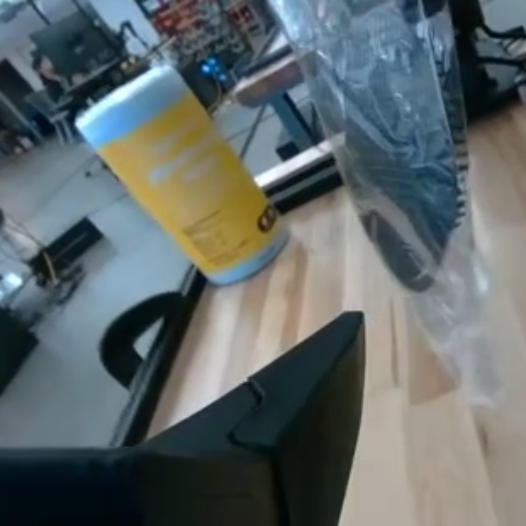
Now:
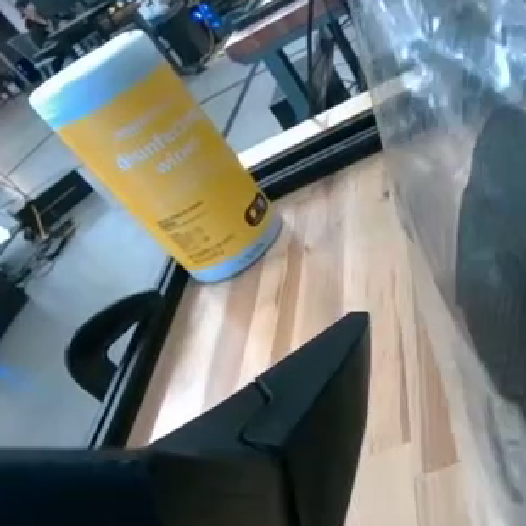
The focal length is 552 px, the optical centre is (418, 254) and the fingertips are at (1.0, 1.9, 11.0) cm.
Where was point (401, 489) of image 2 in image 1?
[391, 426]
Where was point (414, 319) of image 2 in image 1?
[404, 297]
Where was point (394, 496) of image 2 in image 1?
[385, 433]
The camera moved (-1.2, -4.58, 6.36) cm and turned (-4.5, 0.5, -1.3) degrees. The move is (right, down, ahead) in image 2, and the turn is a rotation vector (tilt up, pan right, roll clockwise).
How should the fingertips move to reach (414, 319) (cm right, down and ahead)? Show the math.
Match in image 1: (404, 297)
Lens distortion: small
Without the rotation = (404, 297) rotated by (4.5, -0.5, 1.3) degrees = (399, 253)
Shift in y = 253 - 319 = -66 px
Pixels from centre = 253 - 254 = -1 px
Depth = (focal length * move down - pixels from centre * move ahead) / shift = (552 * (-4.58) - (-1) * 6.36) / (-66) = (-2528.16 - (-6.36)) / (-66) = -2521.8 / (-66) = 38.2 cm
Right of the camera = (x - centre x) * depth / focal length = (414 - 418) * 38.2 / 552 = -0.3 cm
Down from the camera = (y - centre y) * depth / focal length = (319 - 254) * 38.2 / 552 = 4.5 cm
Offset = (right, down, depth) - fingertips = (-0.3, 4.5, 38.2) - (1.0, 1.9, 11.0) = (-1.3, 2.6, 27.2) cm
Is that point where the fingertips would close? no
